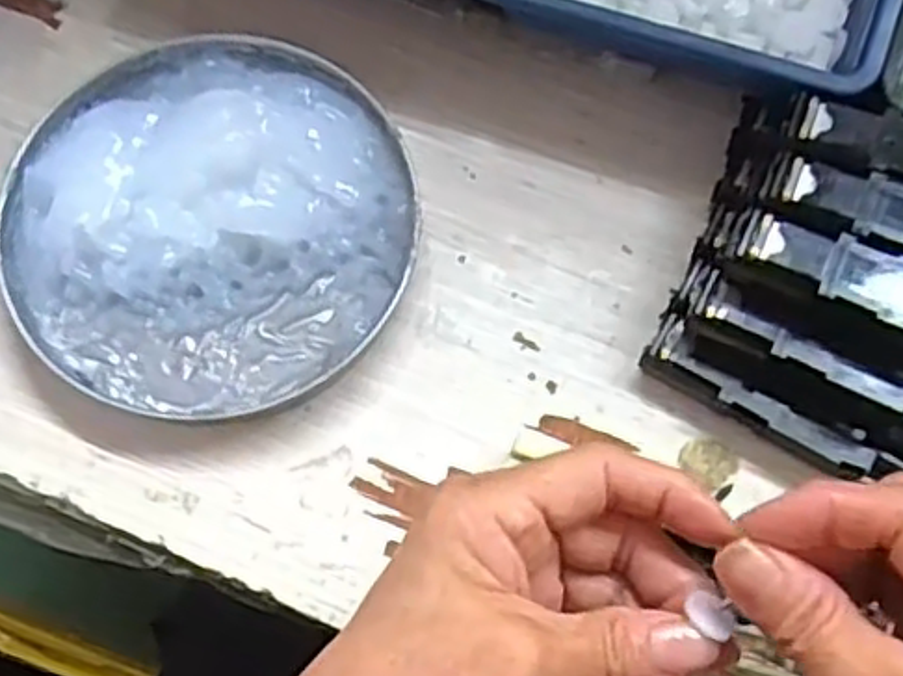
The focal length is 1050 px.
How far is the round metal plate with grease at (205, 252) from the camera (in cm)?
37.7
